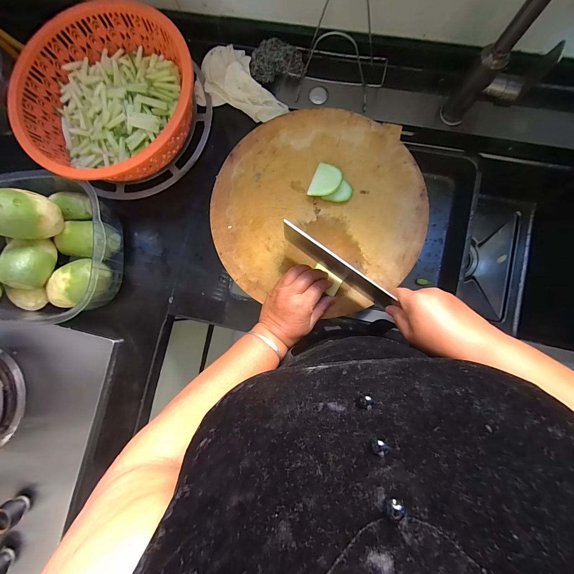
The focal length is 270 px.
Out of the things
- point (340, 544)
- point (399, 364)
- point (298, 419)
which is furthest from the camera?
point (399, 364)

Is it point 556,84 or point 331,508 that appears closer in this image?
point 331,508

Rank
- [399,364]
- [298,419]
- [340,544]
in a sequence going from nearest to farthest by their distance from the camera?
1. [340,544]
2. [298,419]
3. [399,364]

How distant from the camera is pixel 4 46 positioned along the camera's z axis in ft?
1.698

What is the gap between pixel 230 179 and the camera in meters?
0.469

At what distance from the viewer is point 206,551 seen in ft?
0.413

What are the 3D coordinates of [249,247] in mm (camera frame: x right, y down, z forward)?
(-62, -65, 458)

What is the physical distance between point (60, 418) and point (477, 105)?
38.26 inches

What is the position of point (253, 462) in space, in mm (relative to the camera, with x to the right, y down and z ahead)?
(-19, 100, 156)

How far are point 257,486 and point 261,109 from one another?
1.871ft

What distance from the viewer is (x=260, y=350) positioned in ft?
1.227

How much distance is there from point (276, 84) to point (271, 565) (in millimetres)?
650

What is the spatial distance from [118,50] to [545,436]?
78.3 cm

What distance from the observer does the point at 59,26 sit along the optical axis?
47.1 centimetres

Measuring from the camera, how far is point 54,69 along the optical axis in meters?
0.497

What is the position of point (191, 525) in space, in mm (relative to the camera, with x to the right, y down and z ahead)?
(-49, 122, 140)

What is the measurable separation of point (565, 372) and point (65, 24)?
0.855 meters

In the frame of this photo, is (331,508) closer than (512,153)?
Yes

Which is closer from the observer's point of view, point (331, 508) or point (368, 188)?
point (331, 508)

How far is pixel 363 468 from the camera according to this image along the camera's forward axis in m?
0.146

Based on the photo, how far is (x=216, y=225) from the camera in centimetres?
46.6

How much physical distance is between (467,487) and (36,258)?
23.74 inches

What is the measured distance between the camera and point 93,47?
506 mm
